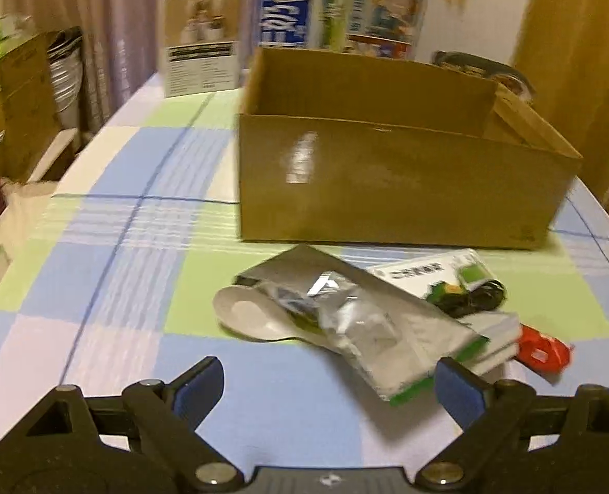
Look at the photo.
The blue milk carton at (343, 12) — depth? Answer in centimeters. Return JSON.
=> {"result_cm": 55.7}
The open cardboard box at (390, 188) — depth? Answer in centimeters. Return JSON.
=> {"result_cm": 32.7}
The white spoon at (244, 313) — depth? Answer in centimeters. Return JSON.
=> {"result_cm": 28.8}
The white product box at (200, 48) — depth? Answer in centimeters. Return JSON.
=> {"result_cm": 56.9}
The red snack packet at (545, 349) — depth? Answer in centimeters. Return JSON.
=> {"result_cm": 26.2}
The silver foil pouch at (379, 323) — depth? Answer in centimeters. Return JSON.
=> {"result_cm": 22.0}
